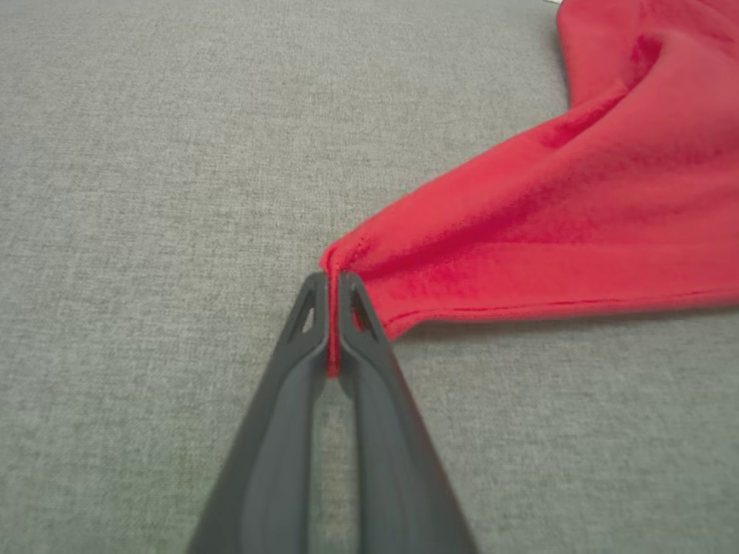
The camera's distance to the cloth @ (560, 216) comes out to 14.8 centimeters.
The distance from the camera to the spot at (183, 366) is 10.0 centimeters.
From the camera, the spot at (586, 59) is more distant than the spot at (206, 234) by 9.9 centimeters.
